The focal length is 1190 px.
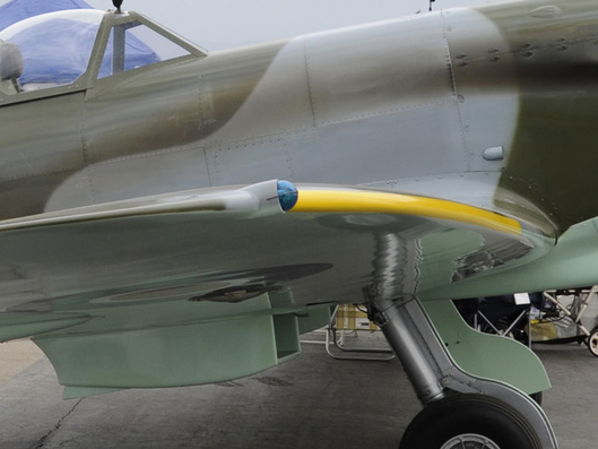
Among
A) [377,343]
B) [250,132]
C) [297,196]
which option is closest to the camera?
[297,196]

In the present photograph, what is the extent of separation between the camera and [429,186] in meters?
4.58

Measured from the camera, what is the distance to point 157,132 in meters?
4.62

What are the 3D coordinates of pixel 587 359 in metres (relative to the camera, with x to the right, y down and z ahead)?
(1.85, 0.87, 8.23)

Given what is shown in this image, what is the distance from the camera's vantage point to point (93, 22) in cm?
492

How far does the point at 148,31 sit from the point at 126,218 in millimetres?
2085

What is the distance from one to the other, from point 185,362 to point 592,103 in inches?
71.8

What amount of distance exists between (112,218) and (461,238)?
1415mm

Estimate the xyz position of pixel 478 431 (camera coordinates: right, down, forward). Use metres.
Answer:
(0.64, 0.75, 4.56)

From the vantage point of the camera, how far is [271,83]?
15.2 feet

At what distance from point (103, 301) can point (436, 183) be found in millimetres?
1384

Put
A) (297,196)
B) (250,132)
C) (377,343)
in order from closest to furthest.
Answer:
(297,196) → (250,132) → (377,343)

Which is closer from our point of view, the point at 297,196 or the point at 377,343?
the point at 297,196

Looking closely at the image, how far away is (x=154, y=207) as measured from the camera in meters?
3.04

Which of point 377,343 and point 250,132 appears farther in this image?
point 377,343

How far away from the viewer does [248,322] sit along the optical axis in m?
4.62

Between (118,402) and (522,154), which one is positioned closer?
(522,154)

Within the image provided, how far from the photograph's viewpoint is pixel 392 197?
3581 millimetres

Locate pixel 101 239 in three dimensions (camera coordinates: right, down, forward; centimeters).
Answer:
(-54, 4, 321)

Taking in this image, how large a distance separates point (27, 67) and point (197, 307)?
1285 millimetres

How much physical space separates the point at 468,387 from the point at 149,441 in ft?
6.08

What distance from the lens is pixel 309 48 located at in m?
4.73

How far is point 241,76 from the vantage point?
4.67 meters
